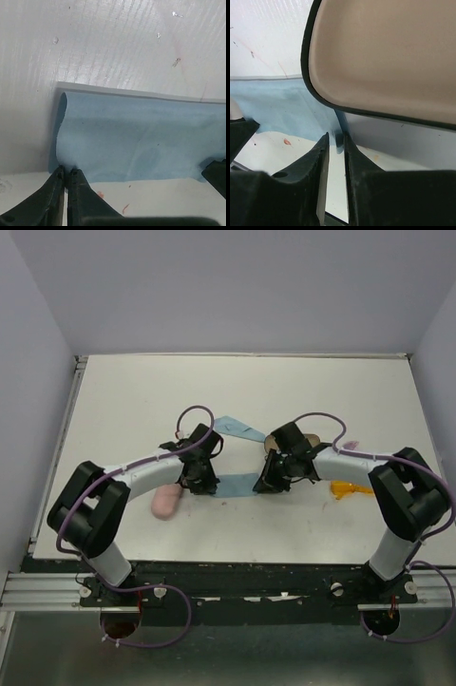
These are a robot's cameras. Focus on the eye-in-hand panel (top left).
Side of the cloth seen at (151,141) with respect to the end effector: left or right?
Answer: right
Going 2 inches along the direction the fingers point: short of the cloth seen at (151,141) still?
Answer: no
